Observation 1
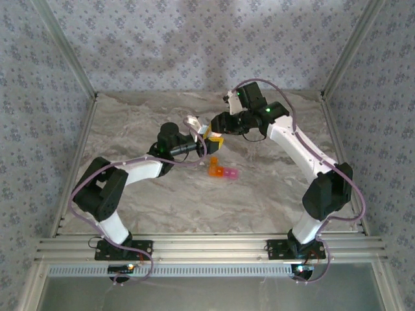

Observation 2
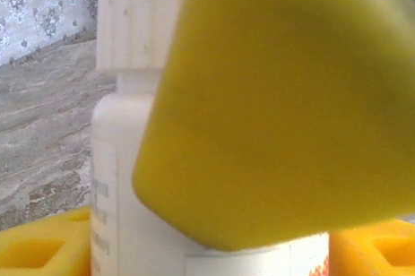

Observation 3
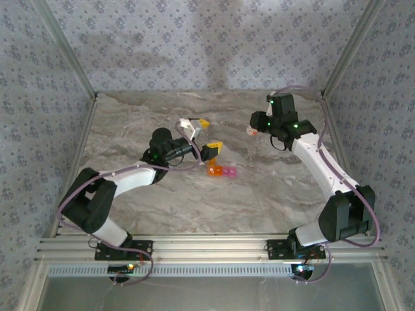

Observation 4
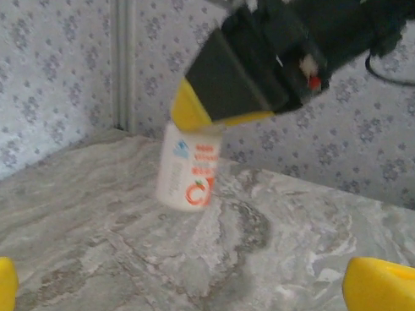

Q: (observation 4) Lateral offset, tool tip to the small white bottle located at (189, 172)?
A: Right by 0.8 cm.
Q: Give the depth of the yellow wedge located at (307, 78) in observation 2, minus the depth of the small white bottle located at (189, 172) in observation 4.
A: -20.7 cm.
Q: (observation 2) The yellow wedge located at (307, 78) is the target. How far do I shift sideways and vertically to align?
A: Right by 0.9 cm, up by 5.7 cm.
